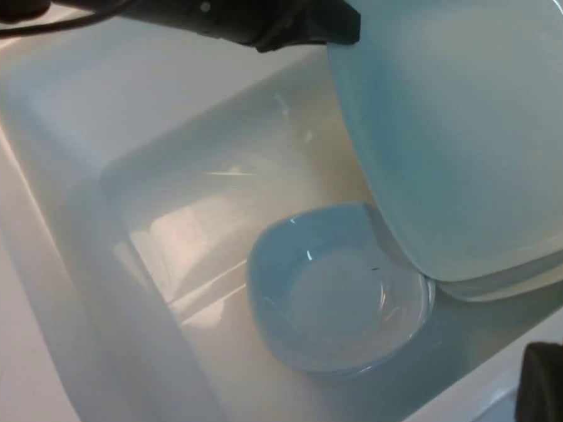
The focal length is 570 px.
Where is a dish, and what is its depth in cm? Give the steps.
Location: (340, 293)
Endpoints: (277, 223), (385, 359)
Size in pixels = √((385 - 277)² + (359 - 223)²) = 174 px
Physical size ≈ 13.5 cm
Distance = focal length · physical size / size in pixels = 570 · 13.5 / 174 = 44.2 cm
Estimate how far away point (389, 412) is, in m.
0.42
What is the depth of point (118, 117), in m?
0.50
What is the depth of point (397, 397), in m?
0.42
